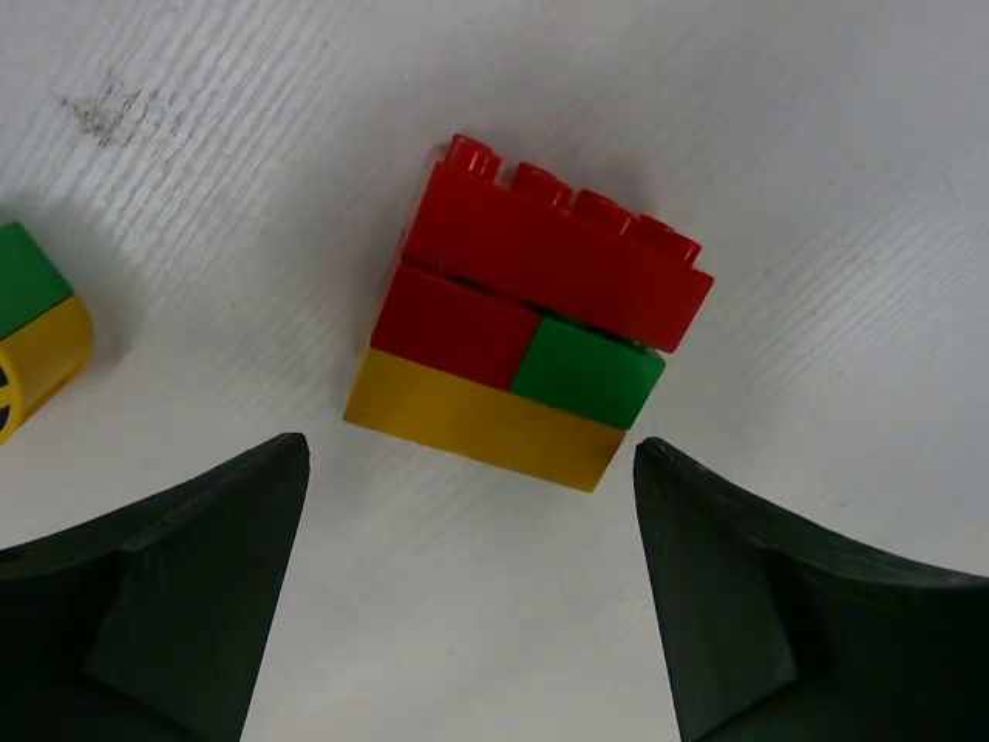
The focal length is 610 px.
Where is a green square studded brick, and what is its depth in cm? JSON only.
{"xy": [589, 374], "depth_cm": 13.4}
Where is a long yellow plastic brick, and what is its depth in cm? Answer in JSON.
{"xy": [407, 401], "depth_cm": 13.3}
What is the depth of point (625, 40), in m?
0.132
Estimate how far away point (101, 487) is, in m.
0.169
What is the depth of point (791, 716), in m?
0.073
